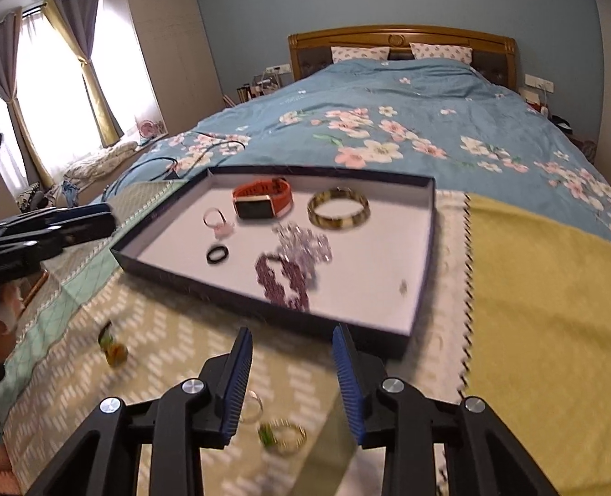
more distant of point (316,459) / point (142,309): point (142,309)
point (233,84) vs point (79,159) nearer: point (79,159)
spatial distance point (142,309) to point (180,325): 5.3 centimeters
